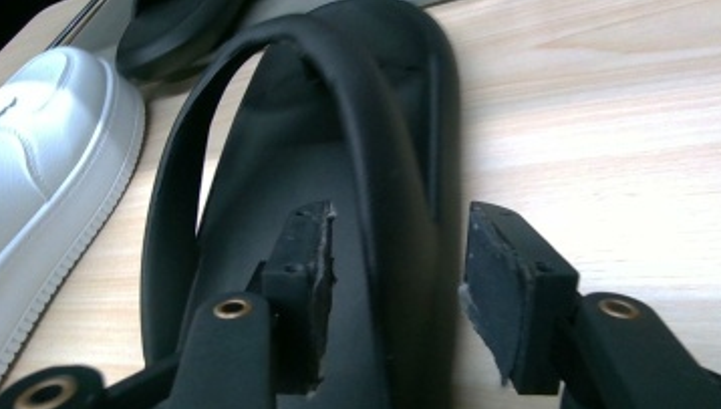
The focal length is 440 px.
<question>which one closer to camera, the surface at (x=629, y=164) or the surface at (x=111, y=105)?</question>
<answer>the surface at (x=629, y=164)</answer>
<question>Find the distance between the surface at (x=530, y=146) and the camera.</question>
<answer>17 cm</answer>
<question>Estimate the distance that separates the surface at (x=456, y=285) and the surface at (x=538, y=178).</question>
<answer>5 cm</answer>
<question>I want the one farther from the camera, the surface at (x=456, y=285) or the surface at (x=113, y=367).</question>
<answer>the surface at (x=113, y=367)</answer>
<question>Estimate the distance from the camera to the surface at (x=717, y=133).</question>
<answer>14 cm</answer>
